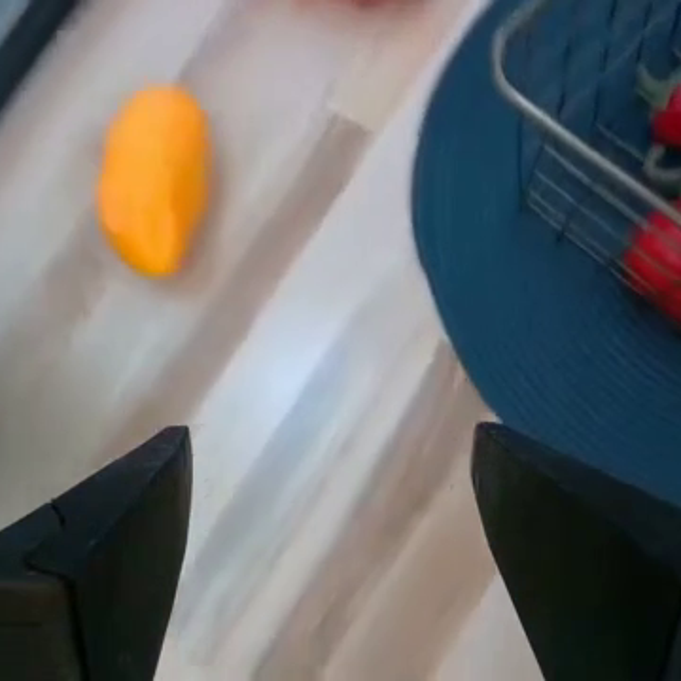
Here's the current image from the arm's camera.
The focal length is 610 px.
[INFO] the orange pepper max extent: 10.7 centimetres
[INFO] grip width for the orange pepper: 5.7 centimetres
